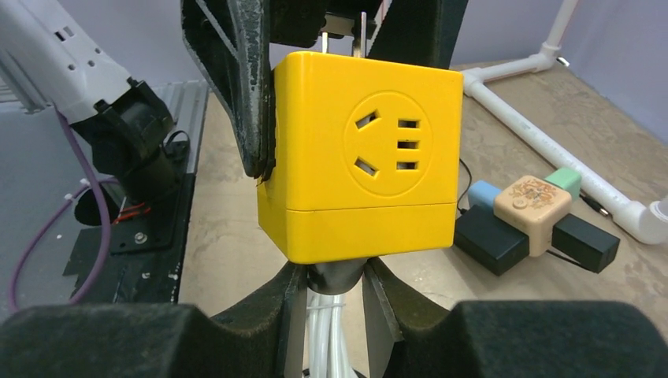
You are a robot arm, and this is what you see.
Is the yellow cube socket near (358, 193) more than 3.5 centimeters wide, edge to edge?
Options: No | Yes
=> Yes
